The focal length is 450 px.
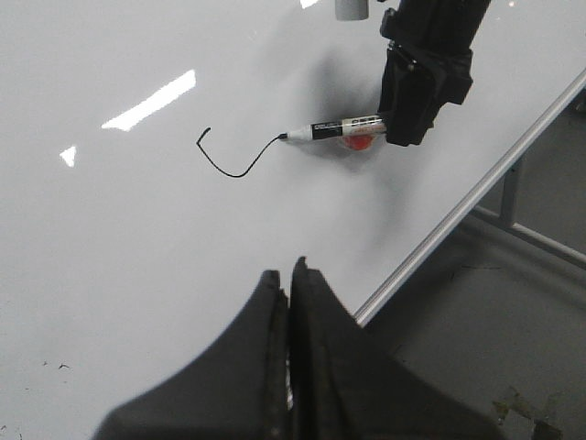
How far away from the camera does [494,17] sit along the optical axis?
0.535 meters

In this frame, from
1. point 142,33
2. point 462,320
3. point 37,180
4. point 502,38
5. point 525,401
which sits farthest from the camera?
point 462,320

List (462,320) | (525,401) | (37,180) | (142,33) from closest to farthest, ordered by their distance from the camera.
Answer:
(37,180)
(142,33)
(525,401)
(462,320)

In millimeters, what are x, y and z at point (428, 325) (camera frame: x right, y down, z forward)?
(356, 332, 1188)

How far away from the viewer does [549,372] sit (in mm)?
1056

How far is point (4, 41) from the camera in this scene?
0.314m

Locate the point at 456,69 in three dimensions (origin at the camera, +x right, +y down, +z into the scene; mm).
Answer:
(114, -91, 315)

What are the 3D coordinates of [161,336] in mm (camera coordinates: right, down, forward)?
(-107, 110, 364)

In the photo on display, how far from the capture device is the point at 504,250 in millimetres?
1295

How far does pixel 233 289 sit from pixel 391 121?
0.199 m

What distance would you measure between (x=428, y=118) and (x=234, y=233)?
0.192 metres

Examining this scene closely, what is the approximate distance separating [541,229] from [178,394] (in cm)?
141.9

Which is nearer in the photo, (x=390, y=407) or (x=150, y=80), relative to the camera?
(x=390, y=407)

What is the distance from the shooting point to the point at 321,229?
0.432 metres

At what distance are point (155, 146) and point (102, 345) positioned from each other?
0.158 metres

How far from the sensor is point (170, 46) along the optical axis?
0.367 m

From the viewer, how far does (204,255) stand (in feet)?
1.247

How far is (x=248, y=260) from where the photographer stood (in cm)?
39.8

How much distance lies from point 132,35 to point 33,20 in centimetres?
6.7

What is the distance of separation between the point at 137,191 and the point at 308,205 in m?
0.153

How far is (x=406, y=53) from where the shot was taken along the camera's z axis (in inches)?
13.89

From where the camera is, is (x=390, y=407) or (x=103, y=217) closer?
(x=390, y=407)

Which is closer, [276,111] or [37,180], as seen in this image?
[37,180]
